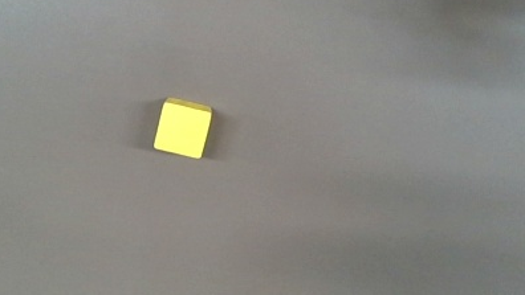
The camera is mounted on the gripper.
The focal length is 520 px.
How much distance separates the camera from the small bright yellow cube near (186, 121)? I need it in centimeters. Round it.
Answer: 52 centimeters
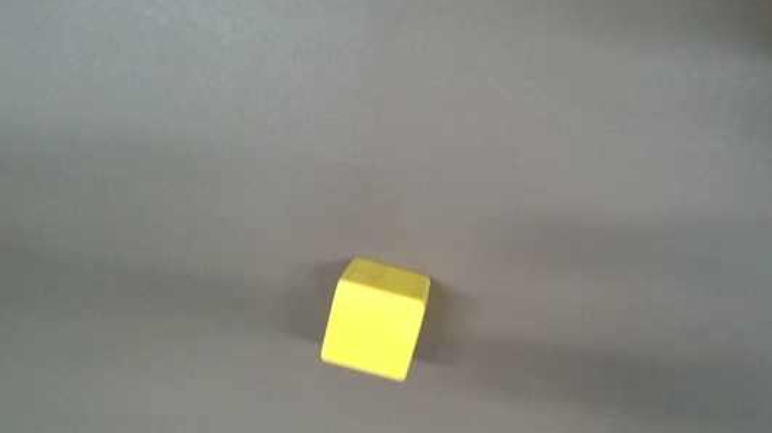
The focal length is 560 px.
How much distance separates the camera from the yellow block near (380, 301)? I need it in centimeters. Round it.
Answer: 31 centimeters
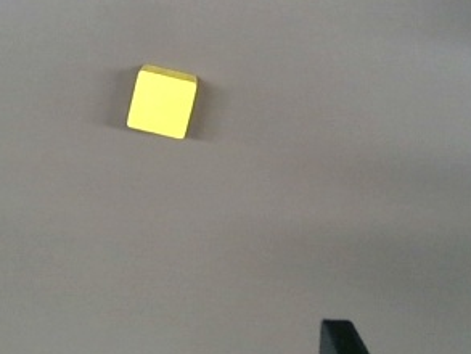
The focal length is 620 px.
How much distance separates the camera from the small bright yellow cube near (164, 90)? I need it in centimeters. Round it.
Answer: 52 centimeters
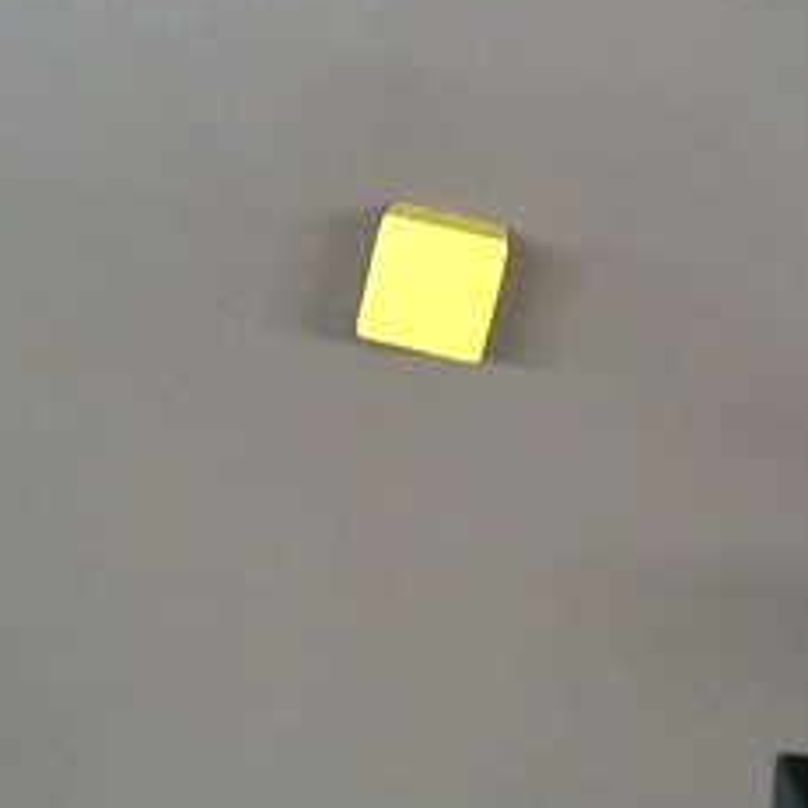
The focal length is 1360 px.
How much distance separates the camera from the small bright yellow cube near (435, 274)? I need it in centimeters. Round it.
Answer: 52 centimeters
